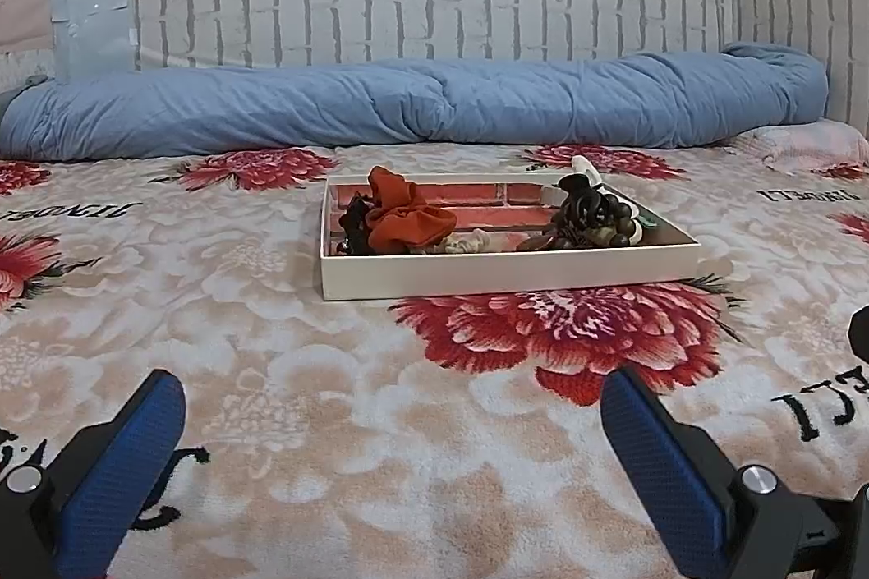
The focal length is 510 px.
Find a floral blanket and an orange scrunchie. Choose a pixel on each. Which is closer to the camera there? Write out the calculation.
Floral blanket: at (397, 555), depth ≈ 17.1 cm
Orange scrunchie: at (401, 222), depth ≈ 40.5 cm
Compare the depths: 17.1 < 40.5
Closer to the camera: floral blanket
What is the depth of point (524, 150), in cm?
89.8
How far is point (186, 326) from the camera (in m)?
0.33
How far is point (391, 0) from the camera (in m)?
1.24
